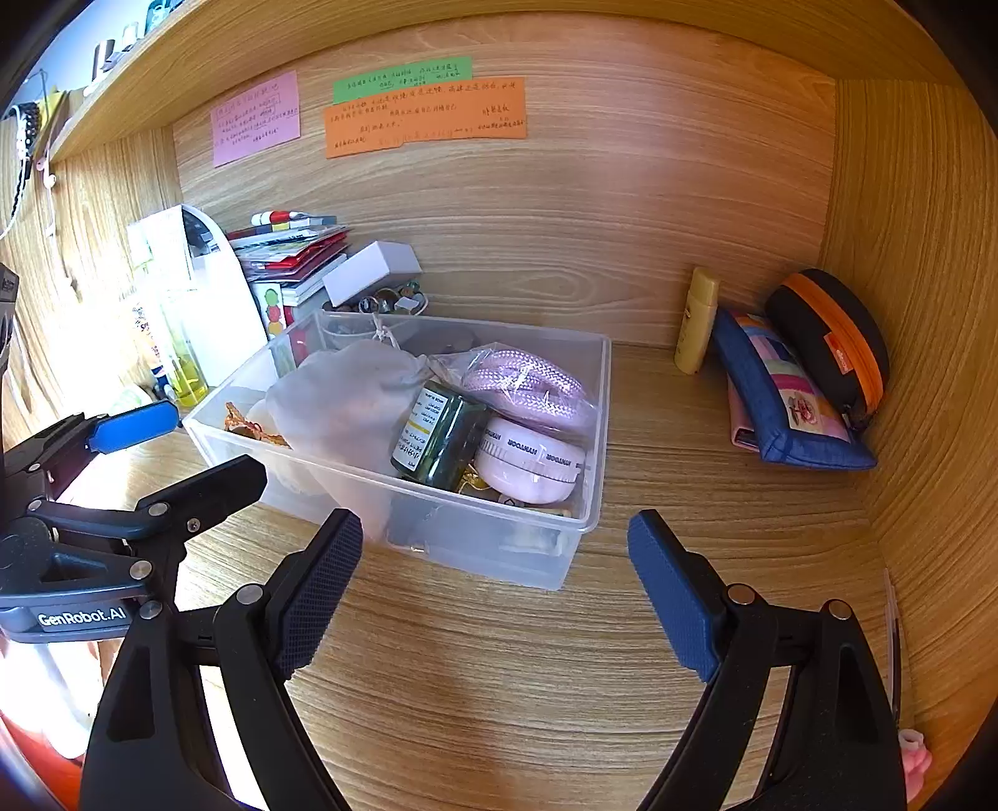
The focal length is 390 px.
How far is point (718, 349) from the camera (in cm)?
30.9
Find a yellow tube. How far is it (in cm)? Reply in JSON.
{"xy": [697, 320], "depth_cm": 31.0}
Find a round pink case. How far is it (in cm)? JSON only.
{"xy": [530, 461], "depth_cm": 19.5}
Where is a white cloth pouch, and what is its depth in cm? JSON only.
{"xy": [348, 398], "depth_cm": 19.9}
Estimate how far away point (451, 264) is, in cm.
37.6
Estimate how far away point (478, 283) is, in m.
0.38
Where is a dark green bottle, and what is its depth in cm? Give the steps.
Location: (440, 433)
Endpoints: (406, 422), (474, 454)
Apparent size = sqrt((474 - 406)**2 + (454 - 422)**2) = 75 px
Real size ~ 4.0 cm
Distance from the camera = focal length * real size / apparent size = 390 * 4.0 / 75 = 20.8 cm
